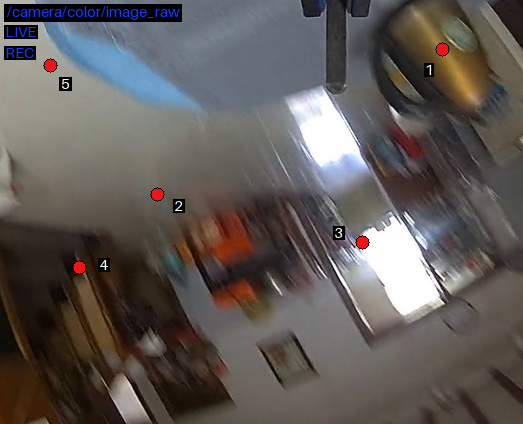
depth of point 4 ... 2.99 metres
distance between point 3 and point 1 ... 4.38 metres
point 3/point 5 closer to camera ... Point 5
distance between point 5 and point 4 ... 2.09 metres
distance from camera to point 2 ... 2.89 metres
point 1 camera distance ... 0.55 metres
